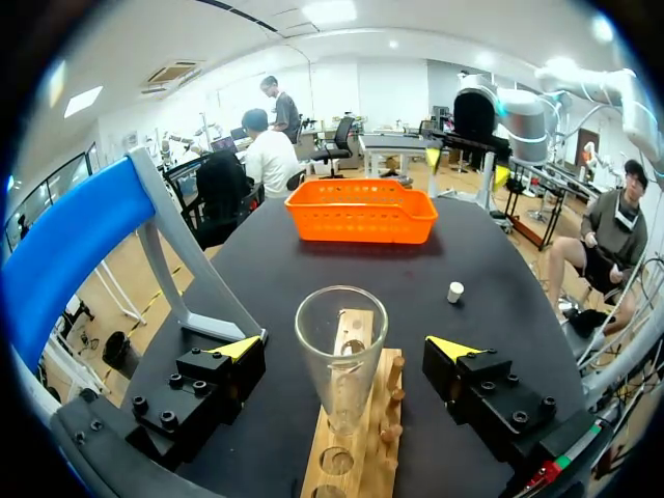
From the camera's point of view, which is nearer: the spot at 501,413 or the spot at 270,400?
The spot at 501,413.
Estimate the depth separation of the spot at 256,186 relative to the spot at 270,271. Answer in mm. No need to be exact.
851 millimetres.
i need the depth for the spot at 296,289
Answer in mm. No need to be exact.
350 millimetres.
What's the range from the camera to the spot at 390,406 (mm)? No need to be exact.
157 millimetres.
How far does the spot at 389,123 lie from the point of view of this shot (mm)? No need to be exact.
4170 millimetres.
